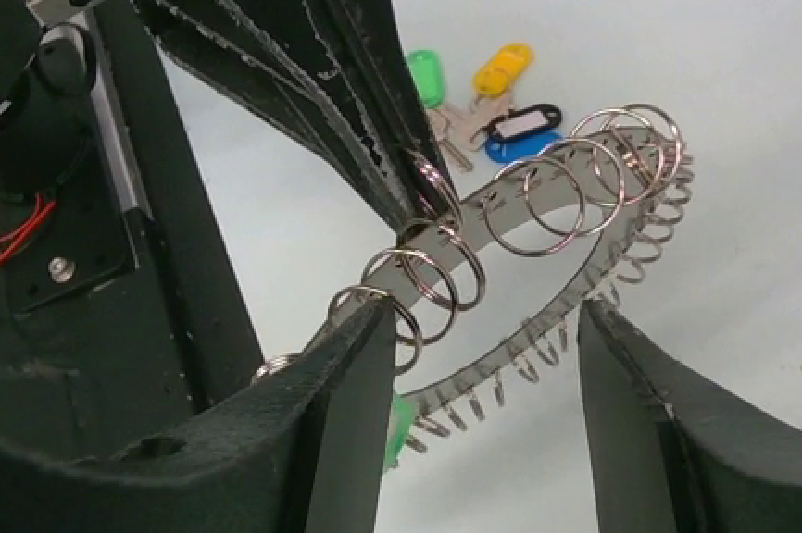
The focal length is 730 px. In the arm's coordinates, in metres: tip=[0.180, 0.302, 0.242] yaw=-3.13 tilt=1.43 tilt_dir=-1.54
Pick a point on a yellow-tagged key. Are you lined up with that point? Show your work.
Yellow-tagged key: at (510, 61)
Spot straight below the gripper: (530, 508)
Error right in the picture ≈ -0.006 m
Error up in the picture ≈ 0.265 m
Picture right, in the arm's axes = (cos(yaw), sin(yaw)) = (cos(-3.13), sin(-3.13)) = (-1.000, -0.012)
Picture up, in the arm's axes = (-sin(yaw), cos(yaw)) = (0.012, -1.000)
Move = error right × picture right + error up × picture up = -0.006 × (-1.000, -0.012) + 0.265 × (0.012, -1.000) = (0.009, -0.265) m
Goal = tip + move = (0.180, 0.302) + (0.009, -0.265) = (0.189, 0.037) m
Length of the move = √(0.009² + (-0.265)²) = 0.265 m
Lined up (within 0.02 m)? 0.265 ≥ 0.02, so no
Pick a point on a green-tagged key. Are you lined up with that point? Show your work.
Green-tagged key: at (428, 71)
Spot straight below the gripper: (530, 508)
Error right in the picture ≈ -0.058 m
Error up in the picture ≈ 0.262 m
Picture right, in the arm's axes = (cos(yaw), sin(yaw)) = (cos(-3.13), sin(-3.13)) = (-1.000, -0.012)
Picture up, in the arm's axes = (-sin(yaw), cos(yaw)) = (0.012, -1.000)
Move = error right × picture right + error up × picture up = -0.058 × (-1.000, -0.012) + 0.262 × (0.012, -1.000) = (0.061, -0.261) m
Goal = tip + move = (0.180, 0.302) + (0.061, -0.261) = (0.241, 0.041) m
Length of the move = √(0.061² + (-0.261)²) = 0.268 m
Lined up (within 0.02 m)? 0.268 ≥ 0.02, so no
